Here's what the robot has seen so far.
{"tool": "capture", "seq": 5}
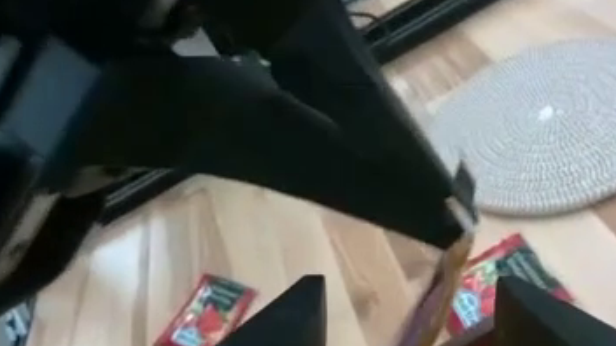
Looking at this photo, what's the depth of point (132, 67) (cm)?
~9.9 centimeters
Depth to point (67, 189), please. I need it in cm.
~10.6 centimeters
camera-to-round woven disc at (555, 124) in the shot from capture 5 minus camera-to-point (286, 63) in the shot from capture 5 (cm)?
~31.7 centimeters
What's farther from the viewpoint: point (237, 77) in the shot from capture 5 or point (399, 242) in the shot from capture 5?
Point (399, 242) in the shot from capture 5
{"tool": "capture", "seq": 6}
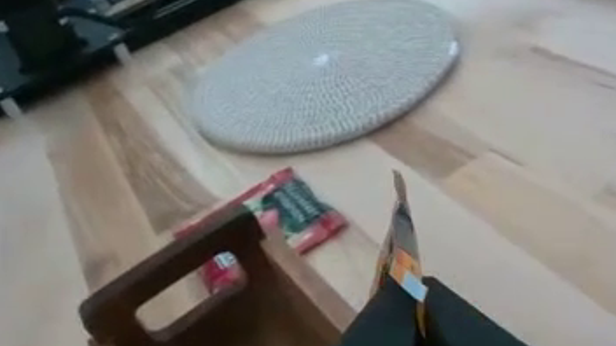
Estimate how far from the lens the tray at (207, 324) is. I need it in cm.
~22.7 centimeters
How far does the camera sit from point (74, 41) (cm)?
~54.5 centimeters
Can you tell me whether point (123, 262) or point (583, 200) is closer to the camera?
Point (583, 200)
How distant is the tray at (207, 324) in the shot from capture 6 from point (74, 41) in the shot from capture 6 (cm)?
~40.4 centimeters
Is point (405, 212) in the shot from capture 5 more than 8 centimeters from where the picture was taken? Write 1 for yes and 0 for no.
1
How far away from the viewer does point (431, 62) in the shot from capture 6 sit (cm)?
~36.6 centimeters
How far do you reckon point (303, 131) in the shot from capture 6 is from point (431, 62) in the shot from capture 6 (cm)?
~9.6 centimeters
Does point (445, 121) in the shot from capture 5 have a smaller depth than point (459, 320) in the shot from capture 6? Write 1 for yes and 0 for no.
0
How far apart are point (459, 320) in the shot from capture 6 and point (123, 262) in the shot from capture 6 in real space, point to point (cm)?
~26.4 centimeters
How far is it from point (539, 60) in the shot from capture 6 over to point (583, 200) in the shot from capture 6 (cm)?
~13.1 centimeters
